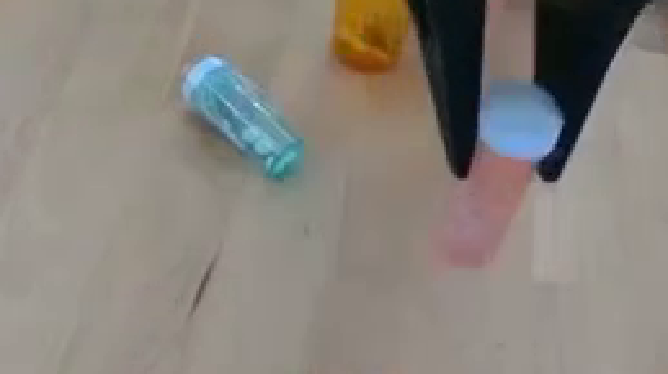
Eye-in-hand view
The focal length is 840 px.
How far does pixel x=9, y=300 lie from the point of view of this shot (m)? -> Pixel x=9, y=300 appears at a camera distance of 0.350 metres.
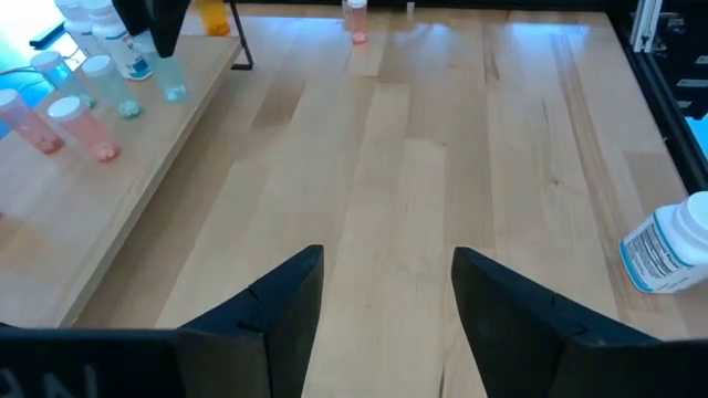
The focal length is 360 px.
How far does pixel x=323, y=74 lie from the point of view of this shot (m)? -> Pixel x=323, y=74 appears at a camera distance of 0.491 metres.
